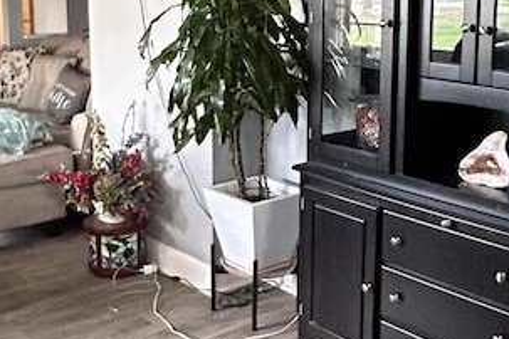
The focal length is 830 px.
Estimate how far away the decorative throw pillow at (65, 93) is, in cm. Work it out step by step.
Edge pixels: (78, 66), (57, 123)
Real span ~ 36.0 cm
Span in the image = sqrt((78 - 57)**2 + (123 - 66)**2) = 61 px
Distance from the camera = focal length * real span / span in the image = 830 * 36.0 / 61 = 489.8 cm
